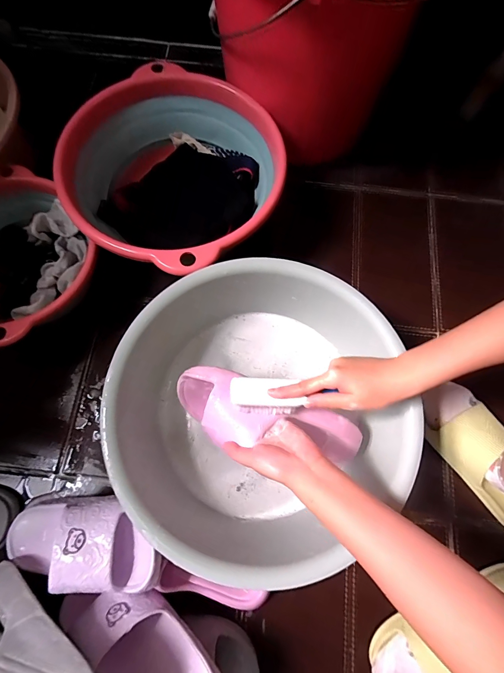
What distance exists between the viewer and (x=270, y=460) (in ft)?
1.147

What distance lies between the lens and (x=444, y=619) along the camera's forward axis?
10.37 inches

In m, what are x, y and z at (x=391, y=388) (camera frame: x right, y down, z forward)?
(0.154, 0.058, 0.356)

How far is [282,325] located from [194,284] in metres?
0.176

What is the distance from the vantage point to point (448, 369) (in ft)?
1.135

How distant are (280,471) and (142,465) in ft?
0.756

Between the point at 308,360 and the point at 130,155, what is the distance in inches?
20.44

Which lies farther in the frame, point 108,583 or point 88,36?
point 88,36

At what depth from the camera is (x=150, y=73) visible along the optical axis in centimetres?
55.6

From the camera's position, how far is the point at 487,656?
0.795 ft

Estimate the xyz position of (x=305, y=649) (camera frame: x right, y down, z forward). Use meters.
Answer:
(0.083, 0.481, 0.498)

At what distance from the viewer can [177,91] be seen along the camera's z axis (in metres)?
0.575

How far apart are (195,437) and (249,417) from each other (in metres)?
0.148

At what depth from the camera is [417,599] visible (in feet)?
0.907

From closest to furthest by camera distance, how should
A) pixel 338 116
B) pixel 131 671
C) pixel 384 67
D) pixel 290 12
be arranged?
pixel 131 671 → pixel 290 12 → pixel 384 67 → pixel 338 116

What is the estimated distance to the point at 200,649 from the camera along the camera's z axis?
1.243 feet

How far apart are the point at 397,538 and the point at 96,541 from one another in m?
0.340

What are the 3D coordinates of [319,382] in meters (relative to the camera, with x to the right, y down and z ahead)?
(0.077, 0.053, 0.370)

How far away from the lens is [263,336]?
55.2 centimetres

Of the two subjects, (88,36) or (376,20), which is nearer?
(376,20)

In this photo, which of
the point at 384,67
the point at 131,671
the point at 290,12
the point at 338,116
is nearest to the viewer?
the point at 131,671

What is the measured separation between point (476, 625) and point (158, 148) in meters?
0.794

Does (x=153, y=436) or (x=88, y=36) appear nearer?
(x=153, y=436)
